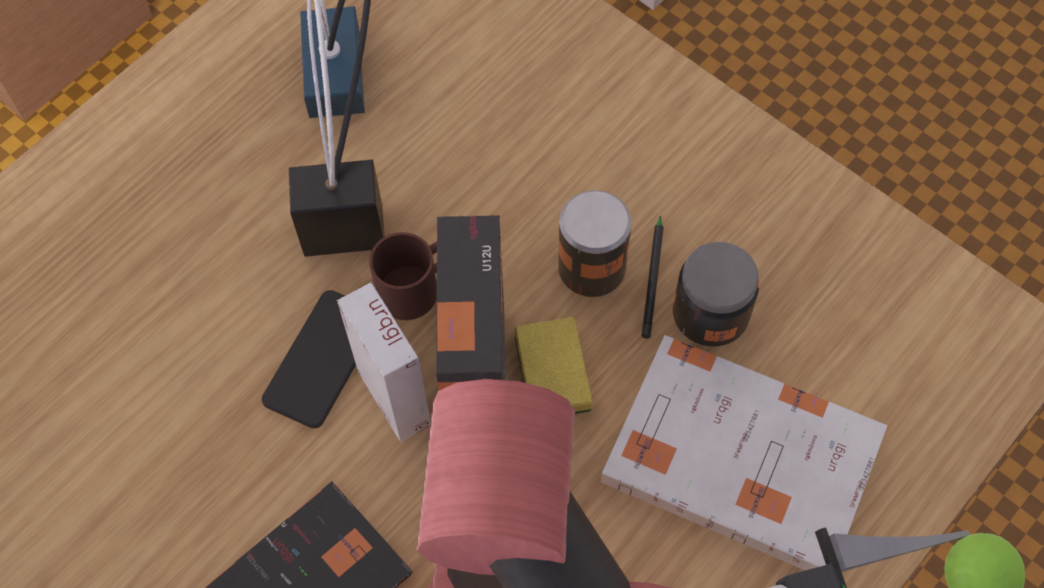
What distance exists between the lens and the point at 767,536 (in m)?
1.360

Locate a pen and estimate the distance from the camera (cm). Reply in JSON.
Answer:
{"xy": [652, 280], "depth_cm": 150.4}

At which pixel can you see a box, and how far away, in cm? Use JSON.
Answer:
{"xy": [385, 361], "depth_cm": 128.4}

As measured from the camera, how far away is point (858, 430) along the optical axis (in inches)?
55.39

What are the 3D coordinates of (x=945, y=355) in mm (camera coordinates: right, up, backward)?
(448, -65, -1473)

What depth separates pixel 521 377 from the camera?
146.7 cm

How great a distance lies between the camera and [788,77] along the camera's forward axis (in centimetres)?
271.3

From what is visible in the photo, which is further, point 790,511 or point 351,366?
point 351,366

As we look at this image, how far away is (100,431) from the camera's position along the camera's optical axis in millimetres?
1445

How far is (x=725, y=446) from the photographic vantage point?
1401 millimetres

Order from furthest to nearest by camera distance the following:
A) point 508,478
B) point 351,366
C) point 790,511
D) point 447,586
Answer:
point 351,366 > point 790,511 > point 447,586 > point 508,478

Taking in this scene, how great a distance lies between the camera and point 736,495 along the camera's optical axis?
1378 millimetres

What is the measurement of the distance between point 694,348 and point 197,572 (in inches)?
21.68

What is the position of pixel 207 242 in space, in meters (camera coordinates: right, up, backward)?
(-0.348, 0.057, -1.541)

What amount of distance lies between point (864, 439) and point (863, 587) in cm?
14.7

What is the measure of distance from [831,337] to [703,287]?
173mm

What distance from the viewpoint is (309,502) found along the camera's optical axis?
1.399m

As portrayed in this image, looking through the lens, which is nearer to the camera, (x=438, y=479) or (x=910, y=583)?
(x=438, y=479)

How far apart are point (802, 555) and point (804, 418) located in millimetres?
143
